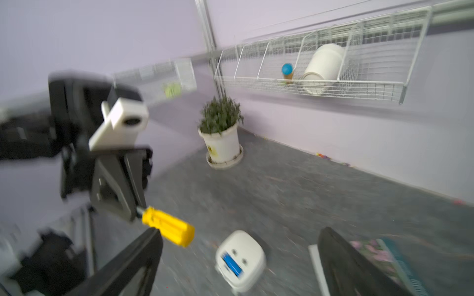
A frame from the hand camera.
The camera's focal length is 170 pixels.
Need the left-right offset of the blue battery wrt the fingertips. Use cm. Use a full sentence.
The lateral move that lines the hand up with the blue battery is 1.3 cm to the left.
Question for the scene: gripper goes 5.8 cm ahead in its facing direction — is the screwdriver still beyond it?
no
what is distance of the blue battery to the camera
Use cm. Use a full sentence.
From the viewpoint of this photo, the blue battery is 34.8 cm away.
The screwdriver: left or right of the hand? Use a full sentence.
To line up with the screwdriver, the gripper must shift left.
